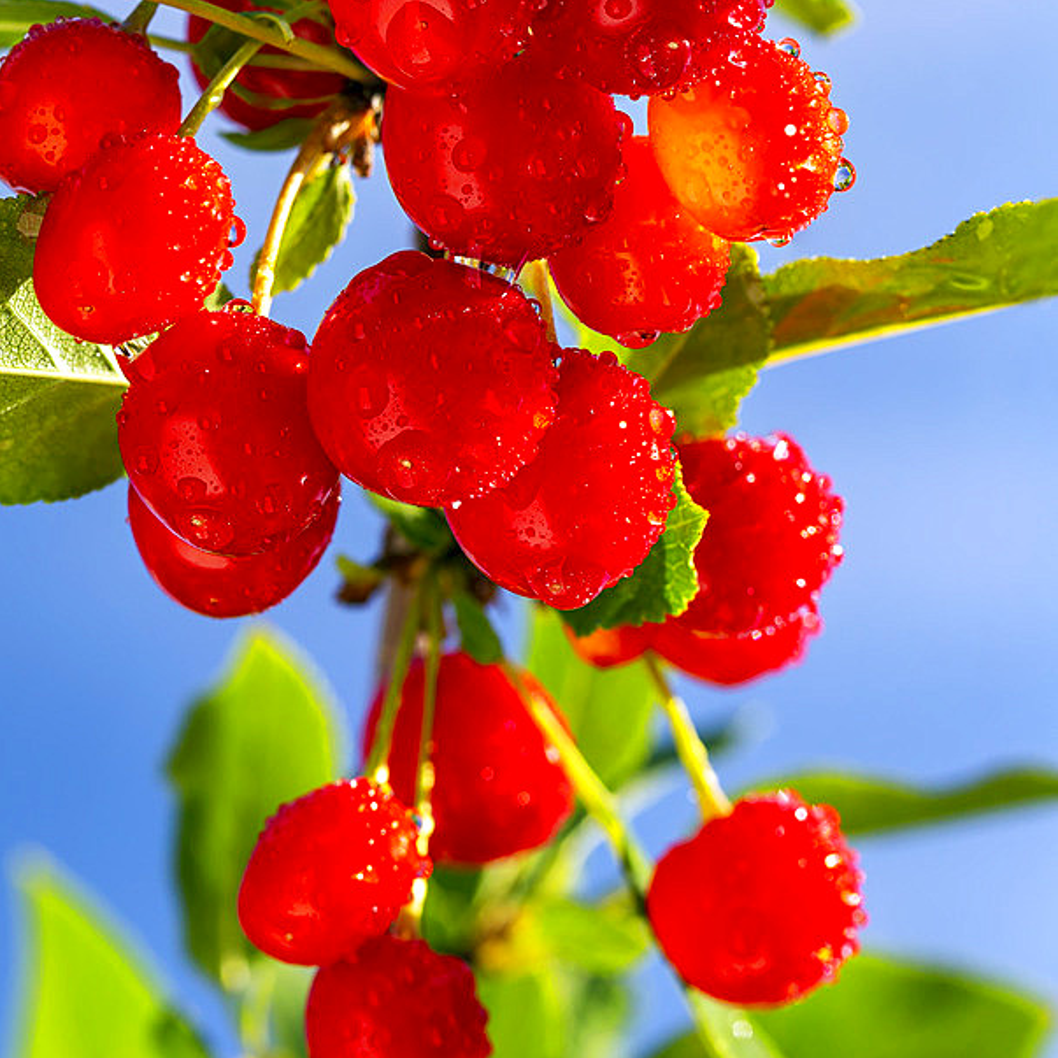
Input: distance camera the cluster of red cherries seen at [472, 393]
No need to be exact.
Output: Around 0.19m.
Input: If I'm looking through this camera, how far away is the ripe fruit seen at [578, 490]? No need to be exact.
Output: Roughly 0.20m.
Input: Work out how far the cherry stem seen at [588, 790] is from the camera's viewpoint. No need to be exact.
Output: Depth: 0.26m.
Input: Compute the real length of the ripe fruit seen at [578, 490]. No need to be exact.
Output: Estimated 0.02m.
